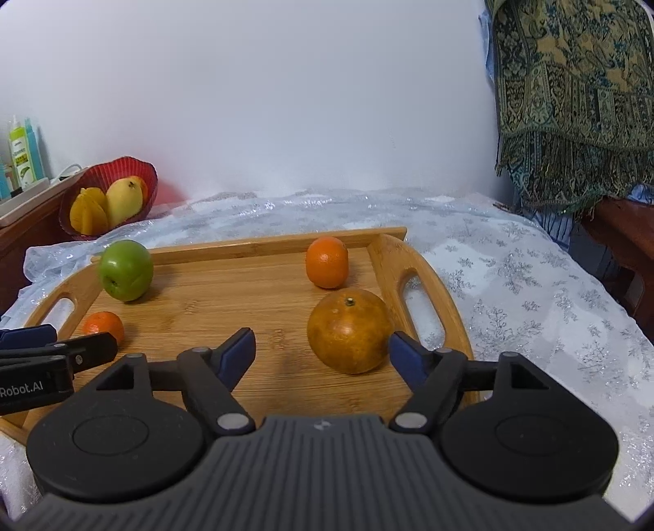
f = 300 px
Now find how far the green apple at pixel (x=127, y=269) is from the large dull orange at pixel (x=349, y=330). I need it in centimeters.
20.6 centimeters
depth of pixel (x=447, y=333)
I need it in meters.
0.170 meters
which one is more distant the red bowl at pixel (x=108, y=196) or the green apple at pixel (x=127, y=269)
The red bowl
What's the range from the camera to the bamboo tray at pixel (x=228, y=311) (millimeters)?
241 millimeters
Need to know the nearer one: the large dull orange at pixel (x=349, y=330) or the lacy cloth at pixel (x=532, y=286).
The large dull orange
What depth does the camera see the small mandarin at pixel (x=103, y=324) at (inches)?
7.5 inches
